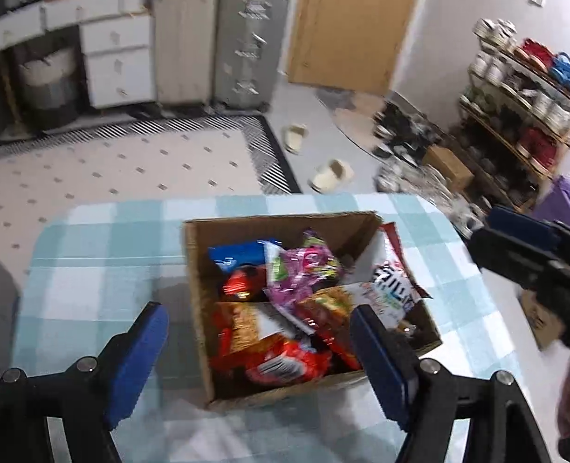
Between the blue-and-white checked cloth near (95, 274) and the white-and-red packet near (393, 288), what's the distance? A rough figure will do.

0.40 meters

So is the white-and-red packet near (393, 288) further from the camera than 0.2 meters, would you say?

Yep

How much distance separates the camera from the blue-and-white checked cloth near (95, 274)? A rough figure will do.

0.34 meters

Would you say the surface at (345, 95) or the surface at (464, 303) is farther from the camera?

The surface at (345, 95)

